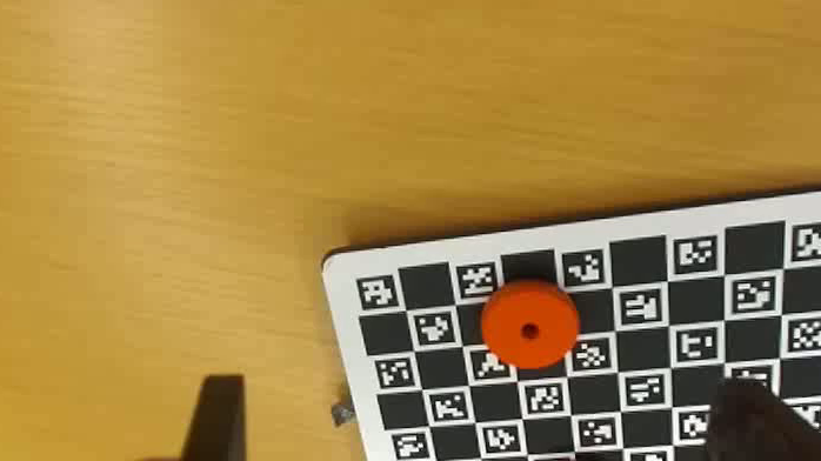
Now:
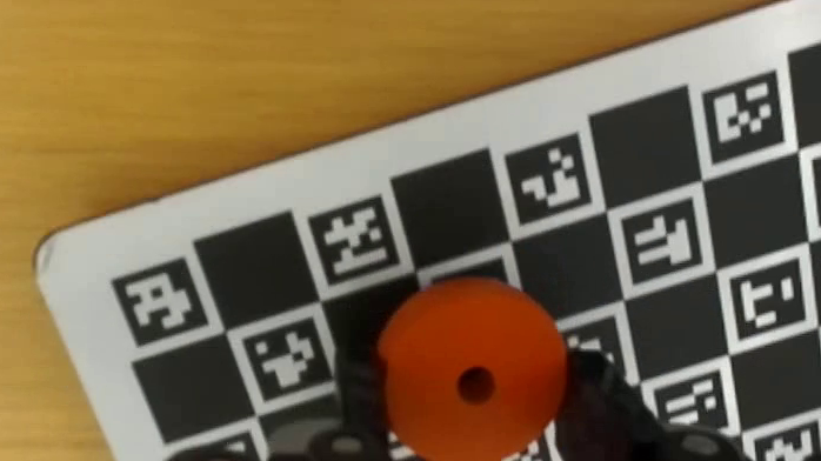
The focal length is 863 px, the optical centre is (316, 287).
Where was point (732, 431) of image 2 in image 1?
[668, 405]
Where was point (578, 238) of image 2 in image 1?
[595, 297]
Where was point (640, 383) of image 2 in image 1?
[618, 373]
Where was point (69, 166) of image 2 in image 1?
[343, 217]
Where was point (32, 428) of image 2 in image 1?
[300, 330]
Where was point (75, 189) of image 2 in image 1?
[343, 227]
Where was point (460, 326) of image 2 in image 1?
[518, 335]
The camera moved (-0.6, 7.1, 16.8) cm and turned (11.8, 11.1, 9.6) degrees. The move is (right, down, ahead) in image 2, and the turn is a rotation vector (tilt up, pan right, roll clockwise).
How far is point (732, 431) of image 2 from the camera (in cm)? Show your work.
In image 1: (668, 405)
Lens distortion: small
Without the rotation = (668, 405) rotated by (-11.8, -11.1, -9.6) degrees = (525, 534)
Disparity in x = 525 - 732 = -207 px
Pixels from centre = 525 - 316 = 209 px
Depth = (focal length · move right - pixels from centre · move ahead) / disparity = (863 · (-0.6) - 209 · 16.8) / (-207) = (-517.8 - 3511.2) / (-207) = -4029 / (-207) = 19.5 cm
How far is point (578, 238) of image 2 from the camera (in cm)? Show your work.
In image 1: (595, 297)
Lens distortion: small
Without the rotation = (595, 297) rotated by (-11.8, -11.1, -9.6) degrees = (435, 441)
Disparity in y = 441 - 238 = 203 px
Pixels from centre = 441 - 287 = 154 px
Depth = (focal length · move down - pixels from centre · move ahead) / disparity = (863 · 7.1 - 154 · 16.8) / 203 = (6127.3 - 2587.2) / 203 = 3540.1 / 203 = 17.4 cm
